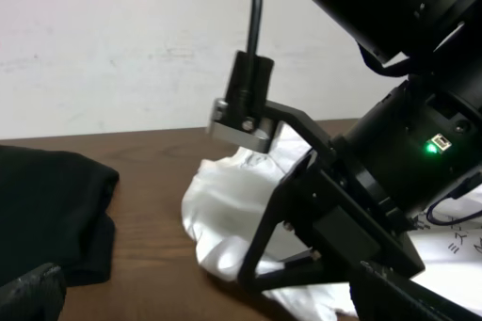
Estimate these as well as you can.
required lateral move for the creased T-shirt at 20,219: left
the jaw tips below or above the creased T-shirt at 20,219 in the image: below
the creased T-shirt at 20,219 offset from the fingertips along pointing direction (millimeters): 199
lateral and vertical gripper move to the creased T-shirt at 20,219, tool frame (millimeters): 204 left, then 121 down
